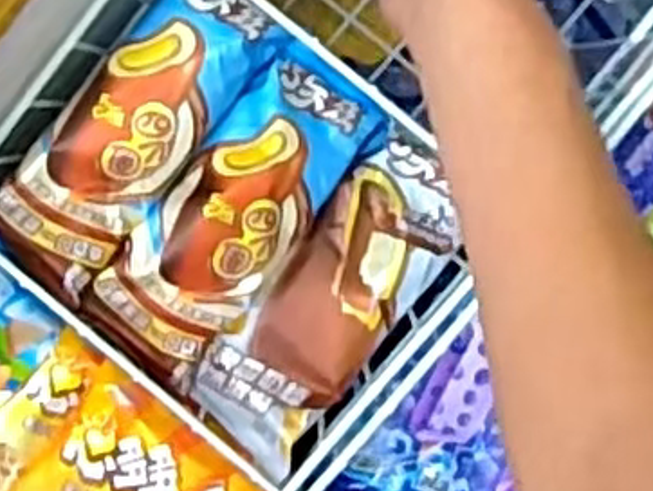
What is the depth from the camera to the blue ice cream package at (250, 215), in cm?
57.6
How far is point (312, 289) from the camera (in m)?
0.56
